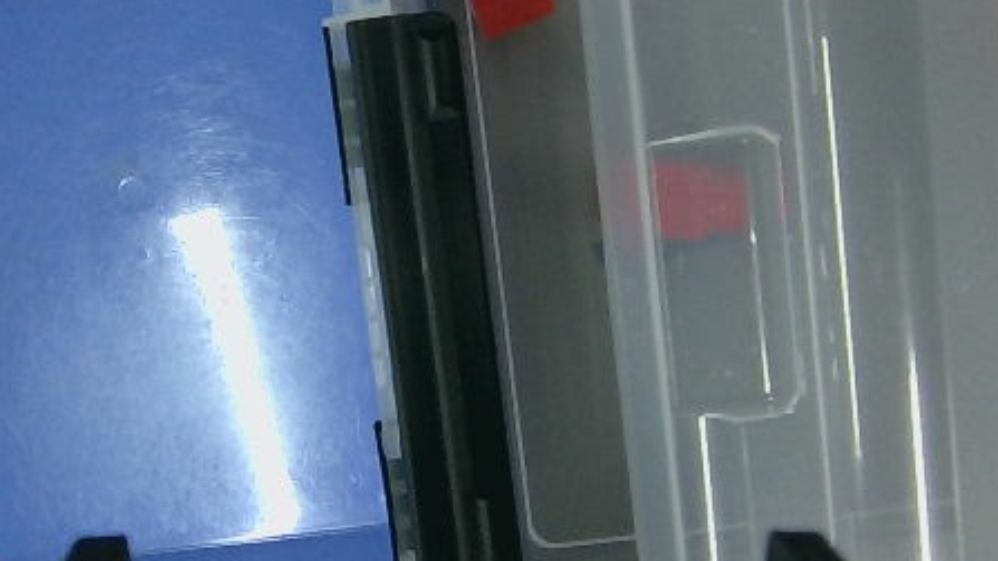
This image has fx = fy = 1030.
Q1. how far sideways is the blue tray at (68, 112) from the tool tip
(in centimetres) Number only. Positive means right.
A1. -15.3

Q2. How much approach distance remains between the fingertips and the blue tray at (68, 112) (centimetres)? Number only.
A2. 32.1

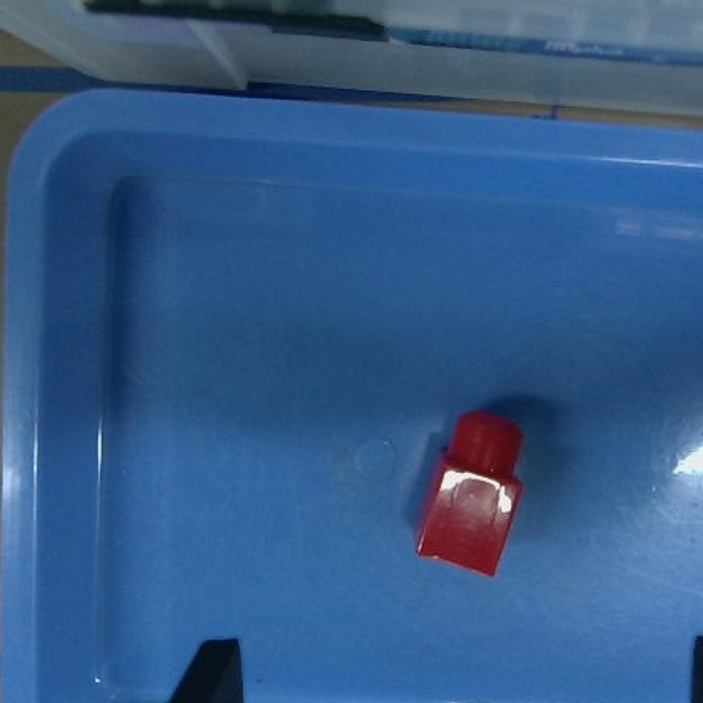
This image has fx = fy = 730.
Q3. how far sideways is the blue tray at (267, 294) from the tool tip
(in centimetres) Number only. Use signs: + is right.
A3. -7.0

Q4. How much approach distance remains between the fingertips and the blue tray at (267, 294) (centimetres)? Number only.
A4. 14.0

